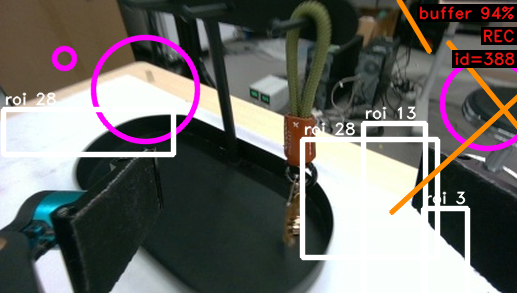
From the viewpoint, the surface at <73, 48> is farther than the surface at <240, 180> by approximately 1266 mm.
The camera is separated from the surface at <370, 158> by 357 mm.
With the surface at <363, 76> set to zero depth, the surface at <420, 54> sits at 782 mm.
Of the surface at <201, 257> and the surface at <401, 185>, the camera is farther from the surface at <401, 185>.
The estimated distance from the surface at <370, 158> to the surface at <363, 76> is 1328 mm.
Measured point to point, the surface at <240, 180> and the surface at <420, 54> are 2612 mm apart.
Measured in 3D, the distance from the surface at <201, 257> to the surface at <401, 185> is 244 mm.
